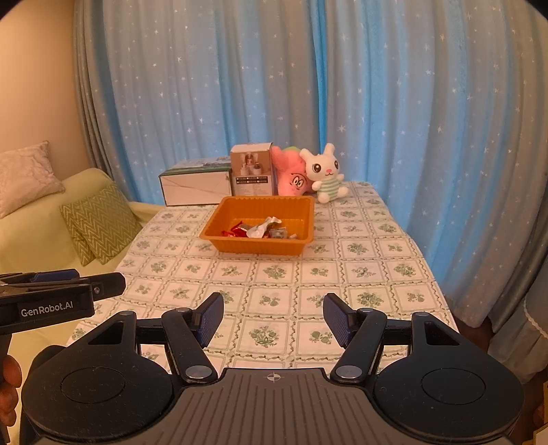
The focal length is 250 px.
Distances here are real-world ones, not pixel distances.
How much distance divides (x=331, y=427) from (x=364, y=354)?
1.16 inches

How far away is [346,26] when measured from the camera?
67.5 centimetres

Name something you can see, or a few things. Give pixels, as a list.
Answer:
- pale cushion (24,178)

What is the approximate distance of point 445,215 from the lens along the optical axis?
0.95 meters

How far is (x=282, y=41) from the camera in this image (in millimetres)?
803

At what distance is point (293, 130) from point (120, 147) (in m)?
1.18

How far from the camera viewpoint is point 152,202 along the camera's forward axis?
1547 millimetres

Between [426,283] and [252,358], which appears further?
[426,283]

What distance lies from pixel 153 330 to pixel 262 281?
484 mm

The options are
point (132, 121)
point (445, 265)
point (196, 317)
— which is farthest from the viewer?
point (132, 121)

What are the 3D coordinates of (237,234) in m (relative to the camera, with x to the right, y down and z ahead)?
(-0.096, -0.006, 0.686)

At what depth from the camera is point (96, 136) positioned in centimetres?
134.0

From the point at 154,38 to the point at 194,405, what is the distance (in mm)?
1499

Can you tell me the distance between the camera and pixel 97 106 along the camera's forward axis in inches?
47.44

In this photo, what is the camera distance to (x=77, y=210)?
3.717ft

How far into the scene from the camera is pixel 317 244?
66.2 cm

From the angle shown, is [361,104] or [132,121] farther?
[132,121]

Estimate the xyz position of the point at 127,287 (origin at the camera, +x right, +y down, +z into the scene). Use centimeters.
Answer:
(-36.4, 12.7, 55.7)
